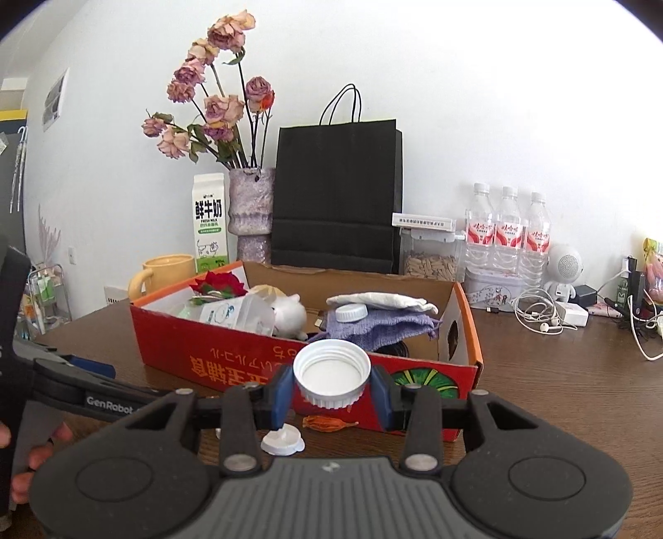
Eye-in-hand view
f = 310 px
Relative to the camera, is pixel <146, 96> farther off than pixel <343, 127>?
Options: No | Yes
Yes
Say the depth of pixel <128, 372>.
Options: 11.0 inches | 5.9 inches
11.0 inches
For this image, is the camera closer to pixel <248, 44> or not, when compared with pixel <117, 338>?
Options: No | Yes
No
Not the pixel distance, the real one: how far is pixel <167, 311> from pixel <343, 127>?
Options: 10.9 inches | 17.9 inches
17.9 inches
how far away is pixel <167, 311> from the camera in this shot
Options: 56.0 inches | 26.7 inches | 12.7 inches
12.7 inches
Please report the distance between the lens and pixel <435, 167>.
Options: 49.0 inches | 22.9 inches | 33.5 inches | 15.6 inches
22.9 inches
